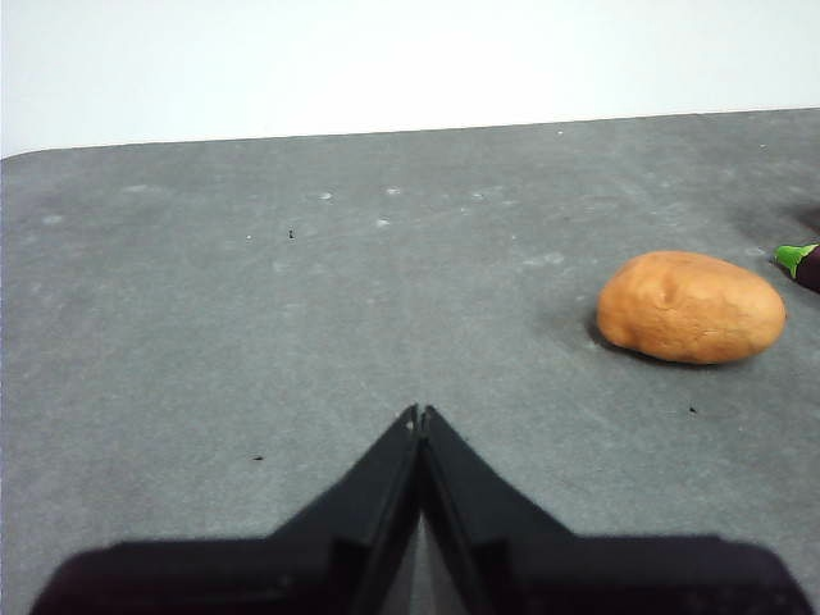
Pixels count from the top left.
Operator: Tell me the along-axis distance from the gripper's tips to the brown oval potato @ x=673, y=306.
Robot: approx. 16.9 centimetres
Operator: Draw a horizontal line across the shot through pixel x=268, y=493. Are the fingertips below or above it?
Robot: above
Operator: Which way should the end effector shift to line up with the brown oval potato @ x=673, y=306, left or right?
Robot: right
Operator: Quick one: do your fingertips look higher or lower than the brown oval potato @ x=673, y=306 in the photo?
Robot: lower
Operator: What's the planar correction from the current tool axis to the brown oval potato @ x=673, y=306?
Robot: right: 13.1 centimetres, then down: 3.4 centimetres
